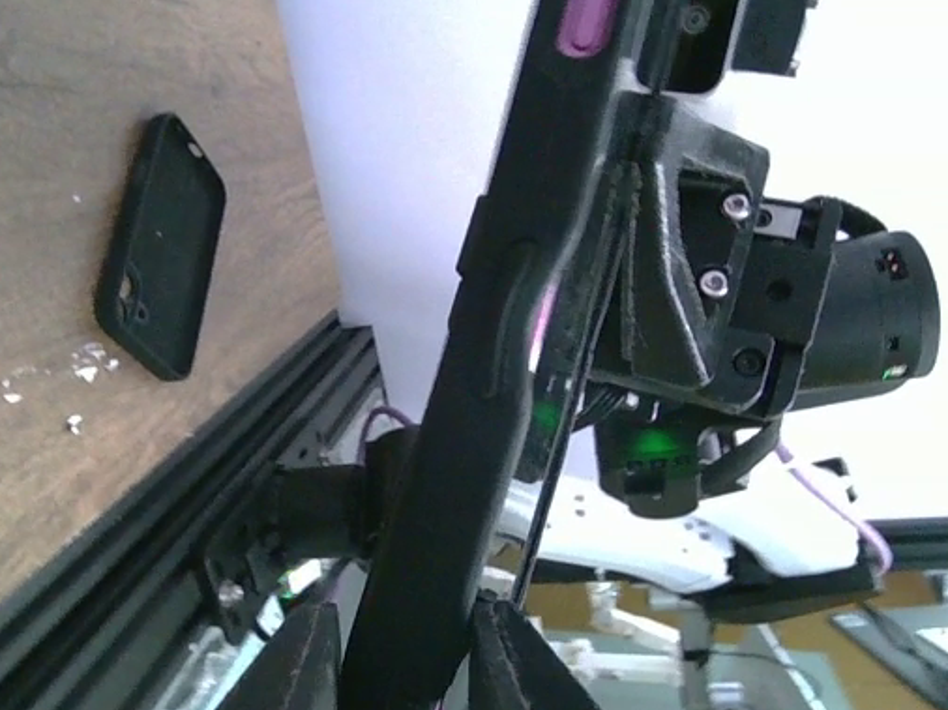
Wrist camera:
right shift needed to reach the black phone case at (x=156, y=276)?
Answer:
No
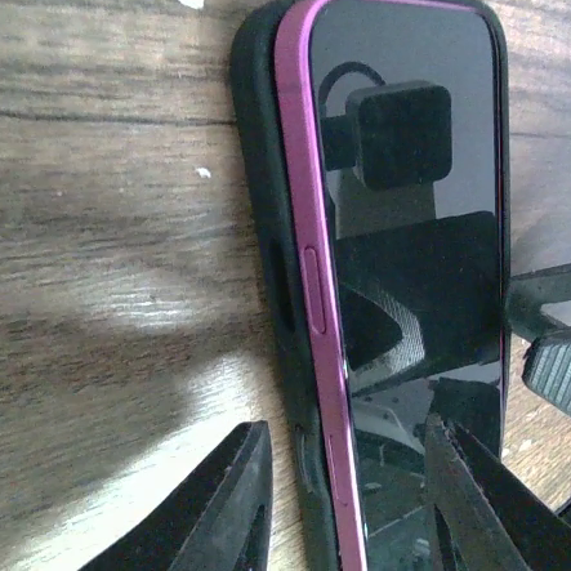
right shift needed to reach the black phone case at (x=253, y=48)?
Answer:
No
